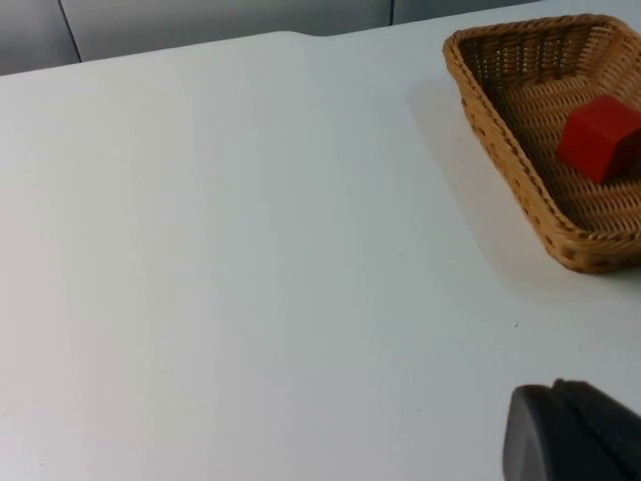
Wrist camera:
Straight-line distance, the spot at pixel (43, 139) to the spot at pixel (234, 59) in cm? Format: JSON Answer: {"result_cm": 23.3}
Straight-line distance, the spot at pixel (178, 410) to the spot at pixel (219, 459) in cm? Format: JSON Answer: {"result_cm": 4.9}
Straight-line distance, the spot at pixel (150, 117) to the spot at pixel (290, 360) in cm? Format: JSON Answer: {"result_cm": 34.4}
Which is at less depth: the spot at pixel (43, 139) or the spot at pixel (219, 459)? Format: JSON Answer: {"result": "spot at pixel (219, 459)"}
